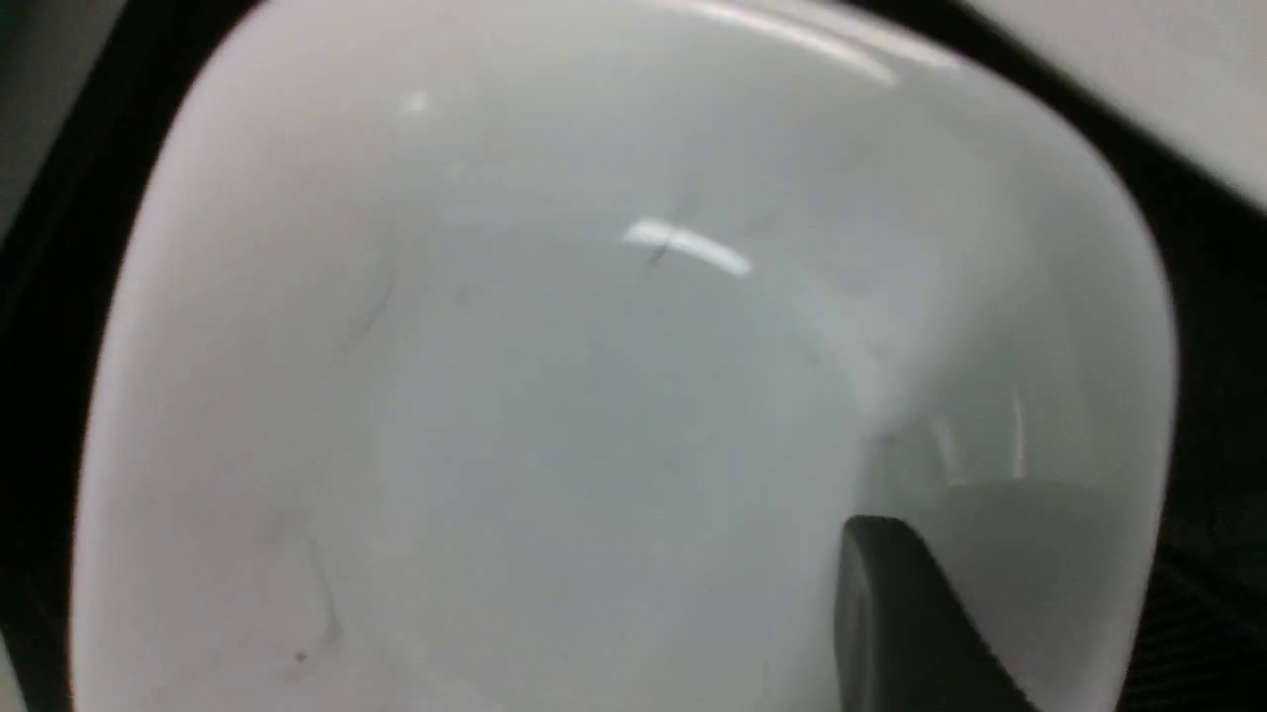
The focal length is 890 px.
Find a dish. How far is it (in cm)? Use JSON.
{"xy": [544, 396], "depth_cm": 13.7}
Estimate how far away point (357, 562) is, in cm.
14.0
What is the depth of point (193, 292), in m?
0.129
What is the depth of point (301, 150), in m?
0.129
